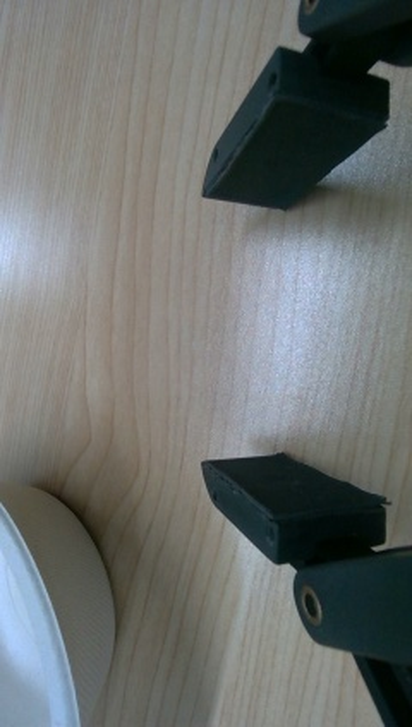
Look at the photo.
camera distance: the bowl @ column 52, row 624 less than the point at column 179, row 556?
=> yes
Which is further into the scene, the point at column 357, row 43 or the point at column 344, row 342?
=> the point at column 344, row 342
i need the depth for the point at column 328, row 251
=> 101 mm
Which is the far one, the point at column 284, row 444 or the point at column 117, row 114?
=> the point at column 117, row 114
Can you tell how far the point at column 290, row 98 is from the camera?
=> 60 mm
